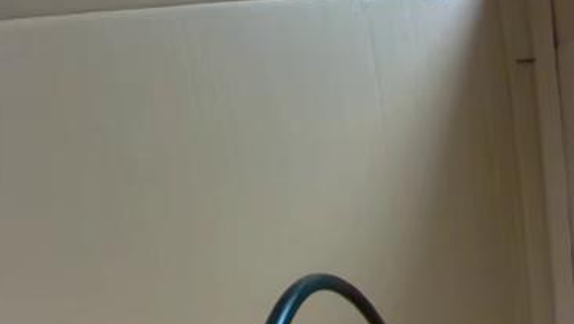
The distance from the camera to pixel (36, 11) is 418 mm.
Of pixel (24, 318) and pixel (568, 212), the one nearer the lens is pixel (24, 318).
The camera depth at pixel (262, 70) is 503 mm.
From the lens, pixel (441, 270) is about 593 mm away.
Relative to the camera, pixel (506, 292) sits at a depth of 634 mm.
In this image, the depth of pixel (400, 254) is roughly 570 mm.
